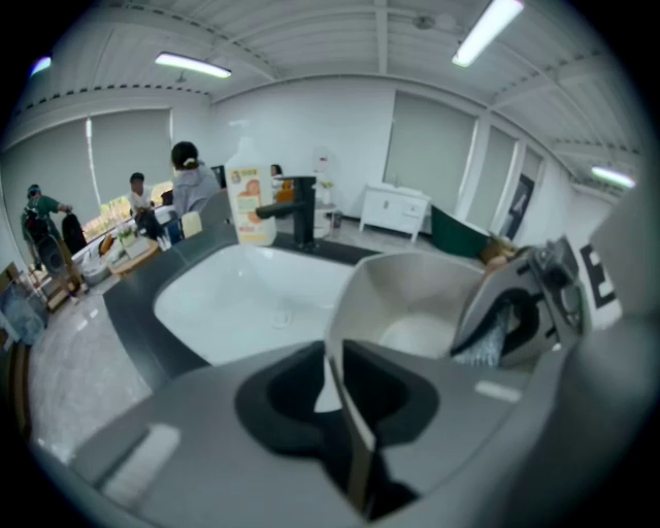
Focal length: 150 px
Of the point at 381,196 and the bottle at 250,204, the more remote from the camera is the point at 381,196.
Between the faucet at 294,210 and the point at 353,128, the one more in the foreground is the faucet at 294,210.
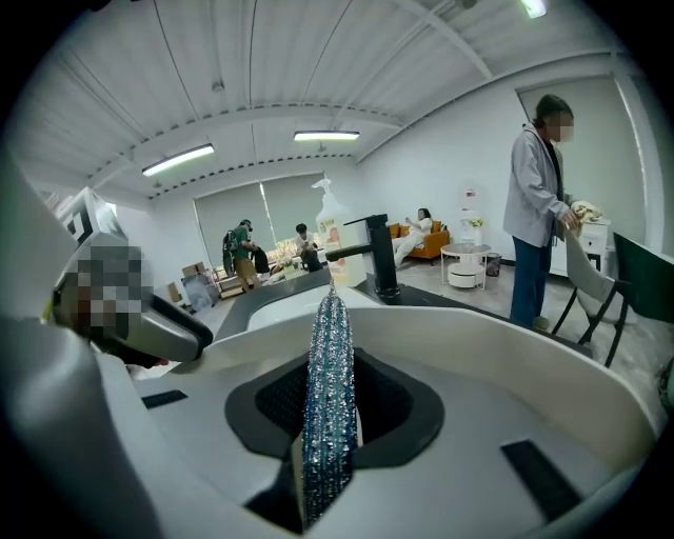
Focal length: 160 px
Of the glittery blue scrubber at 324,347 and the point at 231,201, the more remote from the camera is the point at 231,201.
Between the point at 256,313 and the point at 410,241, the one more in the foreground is the point at 256,313.
